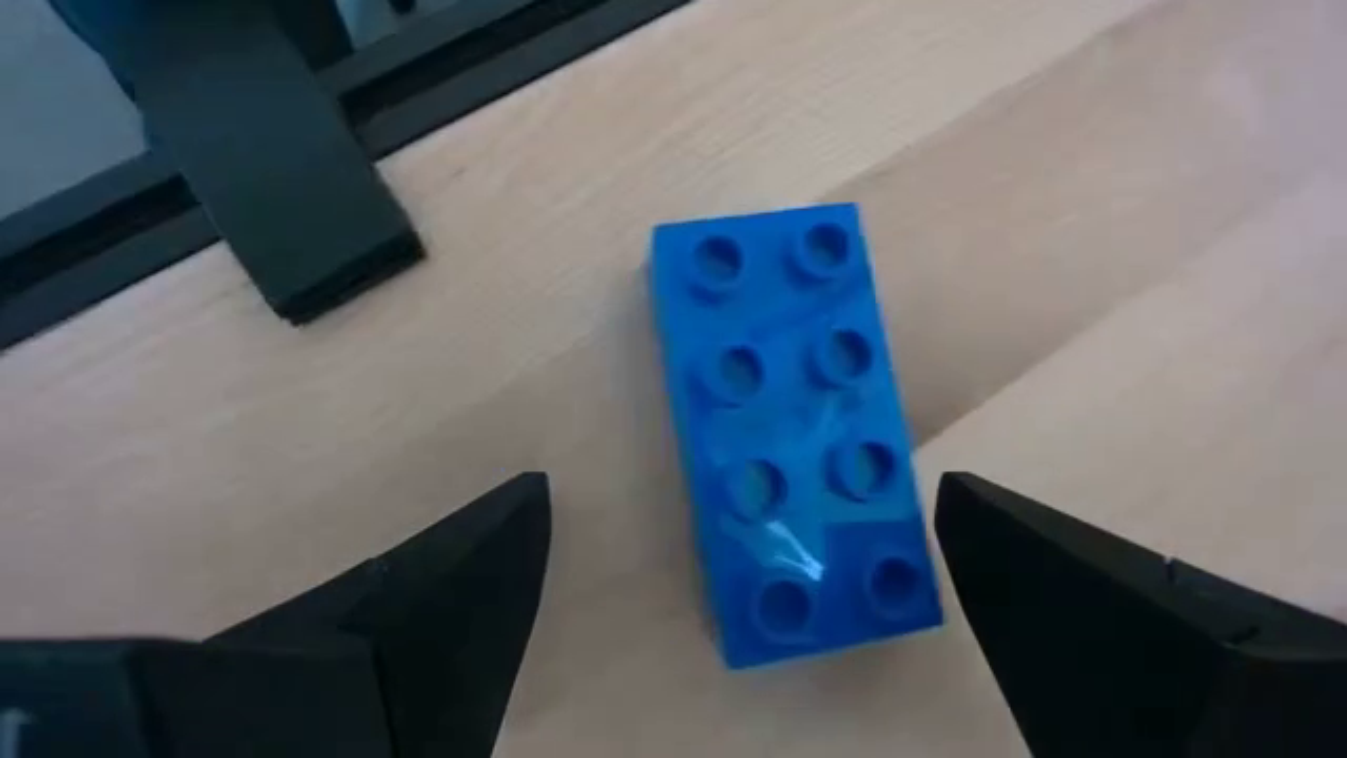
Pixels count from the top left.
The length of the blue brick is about 0.058 meters.
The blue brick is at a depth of 0.090 meters.
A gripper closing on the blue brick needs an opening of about 0.031 meters.
